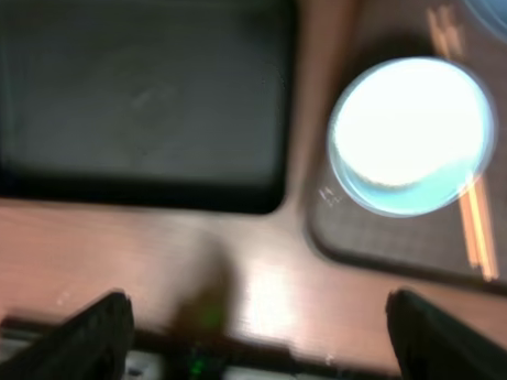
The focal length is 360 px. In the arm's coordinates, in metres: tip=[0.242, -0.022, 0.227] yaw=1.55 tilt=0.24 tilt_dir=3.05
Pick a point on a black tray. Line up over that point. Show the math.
Black tray: pixel (123, 78)
Going straight down, the gripper lands at: (250, 162)
Error right in the image ≈ -0.112 m
Error up in the image ≈ 0.073 m
Image right, in the arm's axes = (cos(yaw), sin(yaw)) = (cos(1.55), sin(1.55)) = (0.021, 1.000)
Image up, in the arm's axes = (-sin(yaw), cos(yaw)) = (-1.000, 0.021)
Move = error right · image right + error up · image up = -0.112 · (0.021, 1.000) + 0.073 · (-1.000, 0.021) = (-0.075, -0.110) m
Goal = tip + move = (0.242, -0.022) + (-0.075, -0.110) = (0.167, -0.132) m
Distance to move = √((-0.075)² + (-0.110)²) = 0.133 m
Lined up before the move (within 0.02 m)? 0.133 ≥ 0.02, so no
